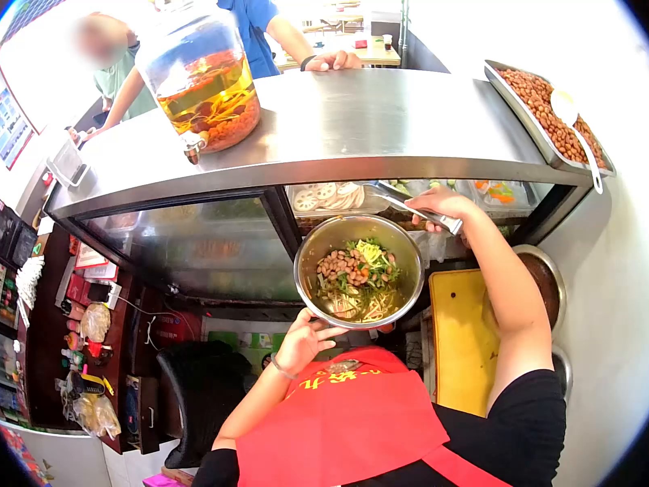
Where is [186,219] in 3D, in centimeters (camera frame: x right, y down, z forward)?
(-38.4, -6.4, 61.6)

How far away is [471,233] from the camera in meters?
0.34

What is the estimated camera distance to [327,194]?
1.885 feet

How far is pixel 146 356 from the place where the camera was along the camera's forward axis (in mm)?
773

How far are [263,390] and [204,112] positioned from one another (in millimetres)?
483

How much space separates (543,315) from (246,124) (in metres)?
0.52

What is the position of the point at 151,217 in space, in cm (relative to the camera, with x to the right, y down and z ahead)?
(-52.1, -7.1, 61.5)

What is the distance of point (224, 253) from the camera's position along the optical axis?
835 mm

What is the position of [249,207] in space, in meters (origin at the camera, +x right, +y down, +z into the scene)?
(-0.188, -0.088, 0.597)

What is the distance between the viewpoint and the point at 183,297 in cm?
109.3

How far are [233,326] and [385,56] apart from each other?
2.19m

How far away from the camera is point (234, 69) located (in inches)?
9.57

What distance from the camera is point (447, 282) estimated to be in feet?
2.20

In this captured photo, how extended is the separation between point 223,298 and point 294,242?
0.81 metres

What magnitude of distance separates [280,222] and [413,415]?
38.6 centimetres

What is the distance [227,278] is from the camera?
1024 millimetres

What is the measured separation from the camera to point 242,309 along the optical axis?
3.932 ft
